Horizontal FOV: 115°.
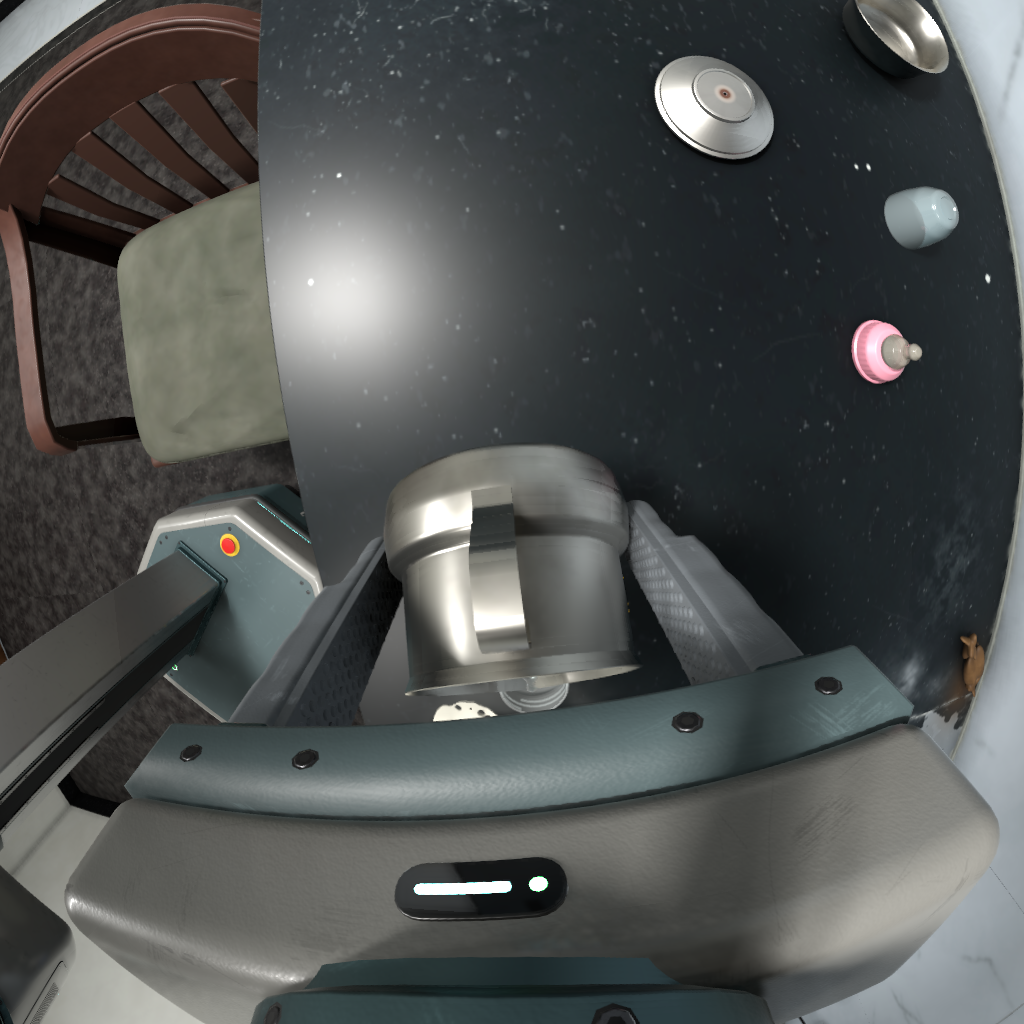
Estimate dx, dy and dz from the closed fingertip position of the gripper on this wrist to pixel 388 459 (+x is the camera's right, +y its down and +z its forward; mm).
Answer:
(-75, -46, 99)

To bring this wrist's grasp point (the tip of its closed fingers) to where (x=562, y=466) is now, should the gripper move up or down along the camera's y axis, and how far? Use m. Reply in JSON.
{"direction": "up", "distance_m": 0.028}

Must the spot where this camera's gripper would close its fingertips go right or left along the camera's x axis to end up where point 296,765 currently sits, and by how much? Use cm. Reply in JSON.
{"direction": "left", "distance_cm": 3.3}

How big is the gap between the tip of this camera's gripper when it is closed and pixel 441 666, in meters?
0.074

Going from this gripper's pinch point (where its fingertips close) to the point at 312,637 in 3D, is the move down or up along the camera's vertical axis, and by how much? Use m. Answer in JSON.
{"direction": "down", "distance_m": 0.020}

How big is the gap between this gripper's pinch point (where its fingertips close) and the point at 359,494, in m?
0.144

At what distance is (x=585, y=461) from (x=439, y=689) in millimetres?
105

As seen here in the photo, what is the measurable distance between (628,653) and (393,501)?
0.302 feet

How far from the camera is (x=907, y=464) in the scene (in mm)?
300

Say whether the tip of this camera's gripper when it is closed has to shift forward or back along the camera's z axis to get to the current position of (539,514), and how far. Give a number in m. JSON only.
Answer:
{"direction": "back", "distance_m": 0.059}

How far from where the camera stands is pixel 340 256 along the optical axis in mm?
273

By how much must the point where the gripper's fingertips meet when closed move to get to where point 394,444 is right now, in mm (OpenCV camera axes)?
(-71, -55, 96)

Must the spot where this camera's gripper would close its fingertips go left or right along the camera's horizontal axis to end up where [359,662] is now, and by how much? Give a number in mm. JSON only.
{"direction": "left", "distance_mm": 45}

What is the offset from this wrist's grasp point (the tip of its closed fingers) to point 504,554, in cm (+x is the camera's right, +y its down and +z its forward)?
(-0.1, -0.4, -8.5)

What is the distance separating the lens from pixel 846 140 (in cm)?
23.9

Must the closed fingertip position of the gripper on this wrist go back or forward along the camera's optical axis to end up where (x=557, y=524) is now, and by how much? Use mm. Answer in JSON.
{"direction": "back", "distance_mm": 56}

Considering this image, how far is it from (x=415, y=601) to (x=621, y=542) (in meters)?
0.073

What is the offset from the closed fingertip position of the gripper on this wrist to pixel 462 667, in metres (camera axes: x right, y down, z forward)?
(-0.014, 0.030, -0.068)

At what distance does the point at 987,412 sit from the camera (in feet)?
0.938

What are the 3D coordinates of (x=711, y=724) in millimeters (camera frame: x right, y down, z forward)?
(29, 30, 65)
